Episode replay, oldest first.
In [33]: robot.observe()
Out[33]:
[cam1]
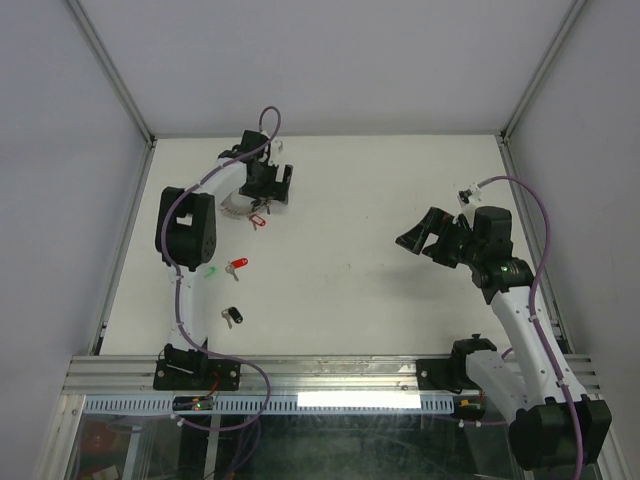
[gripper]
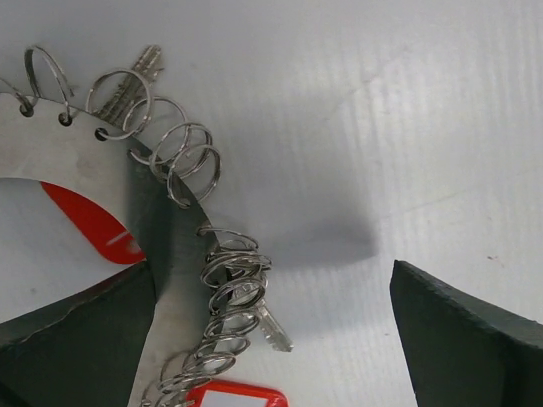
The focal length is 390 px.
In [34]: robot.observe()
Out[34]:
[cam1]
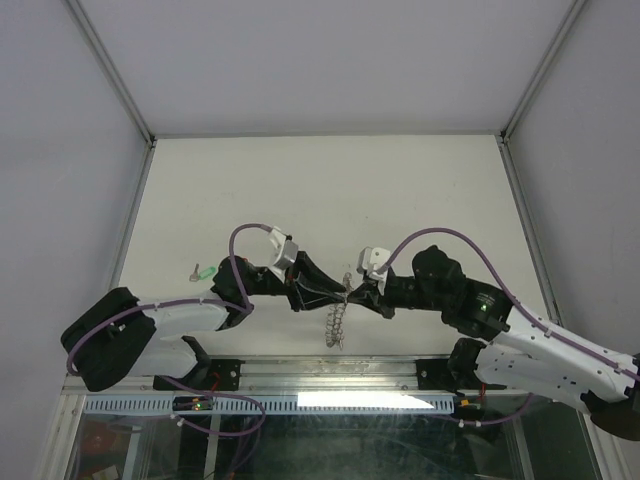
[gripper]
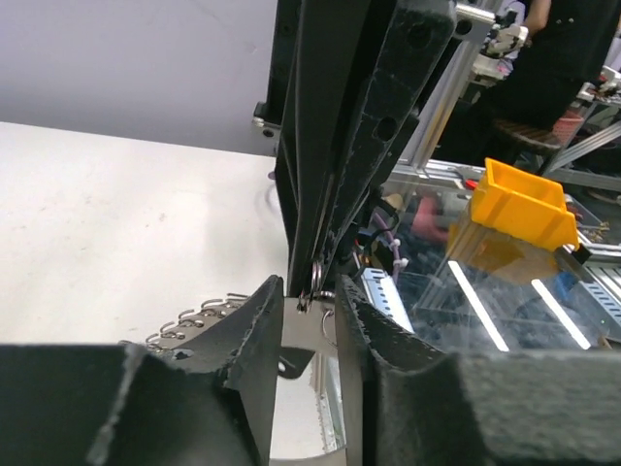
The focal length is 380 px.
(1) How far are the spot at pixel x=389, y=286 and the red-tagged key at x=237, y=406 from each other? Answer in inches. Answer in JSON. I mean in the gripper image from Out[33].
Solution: {"result_in": 3.5}
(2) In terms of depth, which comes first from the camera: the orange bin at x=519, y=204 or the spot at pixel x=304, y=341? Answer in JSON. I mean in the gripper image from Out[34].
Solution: {"result": "spot at pixel x=304, y=341"}
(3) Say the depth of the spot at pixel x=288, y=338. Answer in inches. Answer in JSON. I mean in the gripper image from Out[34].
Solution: {"result_in": 6.3}
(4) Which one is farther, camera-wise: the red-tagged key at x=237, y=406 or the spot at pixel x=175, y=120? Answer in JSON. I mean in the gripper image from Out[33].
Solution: {"result": "red-tagged key at x=237, y=406"}
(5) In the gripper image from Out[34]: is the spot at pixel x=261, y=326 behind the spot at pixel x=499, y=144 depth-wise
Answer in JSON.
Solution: {"result": false}
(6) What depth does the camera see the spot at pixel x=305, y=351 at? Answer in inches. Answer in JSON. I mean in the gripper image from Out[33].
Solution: {"result_in": 6.7}
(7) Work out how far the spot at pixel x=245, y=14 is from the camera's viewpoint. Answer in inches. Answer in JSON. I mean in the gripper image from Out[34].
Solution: {"result_in": 23.0}
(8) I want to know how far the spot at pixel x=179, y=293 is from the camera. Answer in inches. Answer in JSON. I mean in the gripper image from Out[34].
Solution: {"result_in": 15.8}
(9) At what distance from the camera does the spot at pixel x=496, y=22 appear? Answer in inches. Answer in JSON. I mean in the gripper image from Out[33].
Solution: {"result_in": 5.2}
